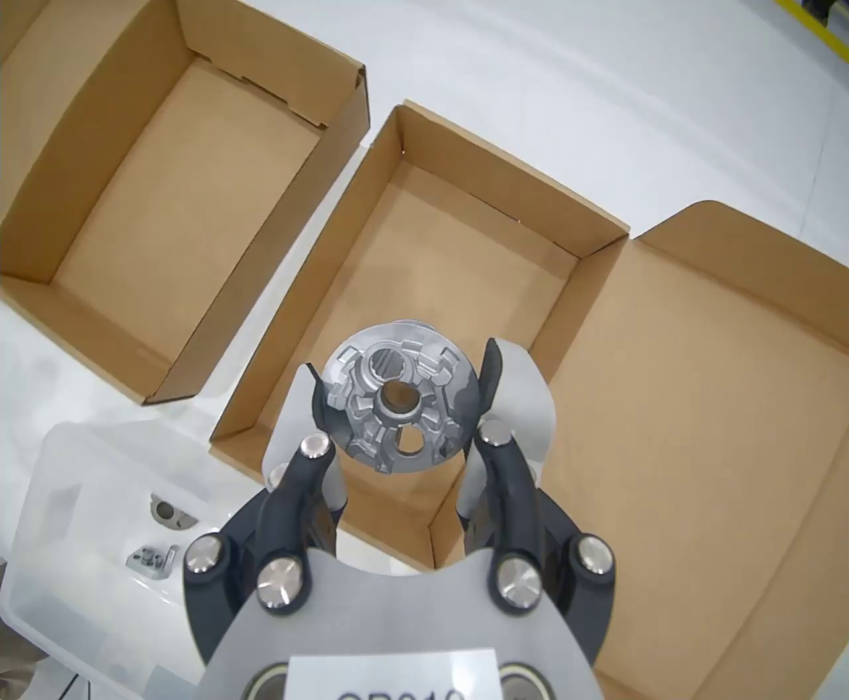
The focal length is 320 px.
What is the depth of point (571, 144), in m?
0.312
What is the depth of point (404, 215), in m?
0.314
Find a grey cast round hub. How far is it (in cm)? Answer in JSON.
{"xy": [396, 425], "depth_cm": 11.1}
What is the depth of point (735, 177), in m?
0.305
